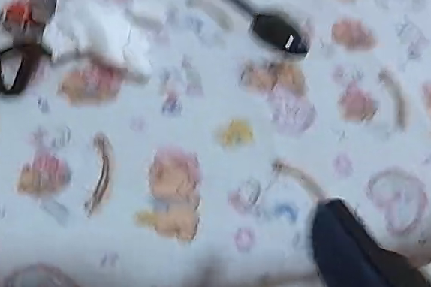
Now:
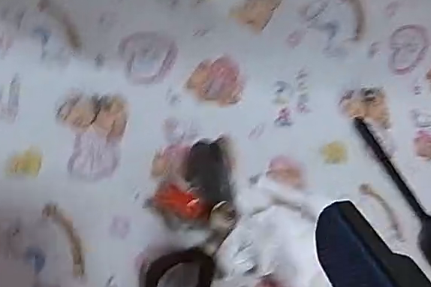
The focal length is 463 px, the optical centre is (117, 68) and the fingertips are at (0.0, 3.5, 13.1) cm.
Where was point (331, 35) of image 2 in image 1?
out of view
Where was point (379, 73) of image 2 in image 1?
out of view
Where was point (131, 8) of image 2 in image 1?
out of view
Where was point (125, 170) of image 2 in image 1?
out of view
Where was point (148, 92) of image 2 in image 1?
out of view
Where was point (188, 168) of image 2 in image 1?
out of view
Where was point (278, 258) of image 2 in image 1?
[91, 31]
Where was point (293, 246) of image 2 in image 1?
[102, 20]
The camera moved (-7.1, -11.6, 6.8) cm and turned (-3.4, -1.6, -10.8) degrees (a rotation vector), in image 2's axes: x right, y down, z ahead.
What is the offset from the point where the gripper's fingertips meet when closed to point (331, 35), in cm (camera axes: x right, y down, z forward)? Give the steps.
Same point in image 1: out of view, so can't triangulate
Estimated depth ~ 25.0 cm
Right of the camera ~ 12.5 cm
Down from the camera ~ -1.9 cm
Offset = (right, down, depth) - fingertips = (12.5, -1.9, 25.0) - (0.0, 3.5, 13.1) = (12.5, -5.4, 11.9) cm
Between the fingers? no
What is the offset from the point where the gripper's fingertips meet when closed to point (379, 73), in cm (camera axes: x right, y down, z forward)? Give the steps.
Same point in image 1: out of view, so can't triangulate
Estimated depth ~ 26.0 cm
Right of the camera ~ 16.6 cm
Down from the camera ~ 0.3 cm
Offset = (right, down, depth) - fingertips = (16.6, 0.3, 26.0) - (0.0, 3.5, 13.1) = (16.6, -3.2, 12.9) cm
Between the fingers? no
